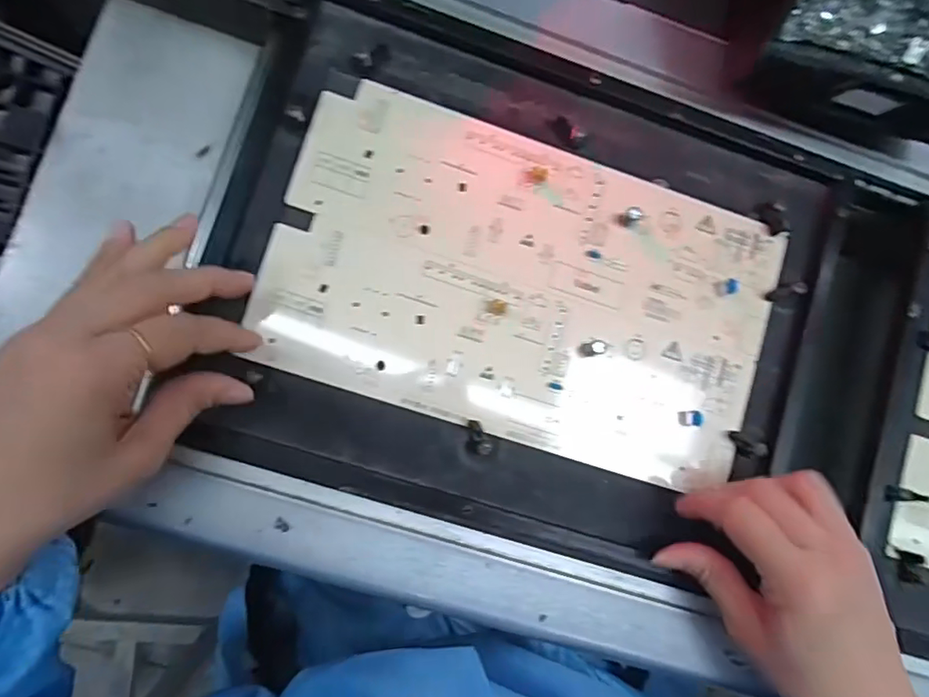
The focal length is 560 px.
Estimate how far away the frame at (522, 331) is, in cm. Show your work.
Edge pixels: (217, 212), (786, 377)
Physical size ~ 34.2 cm
Apparent size = sqrt((786 - 217)**2 + (377 - 212)**2) = 592 px
Depth = focal length * physical size / apparent size = 560 * 34.2 / 592 = 32.4 cm
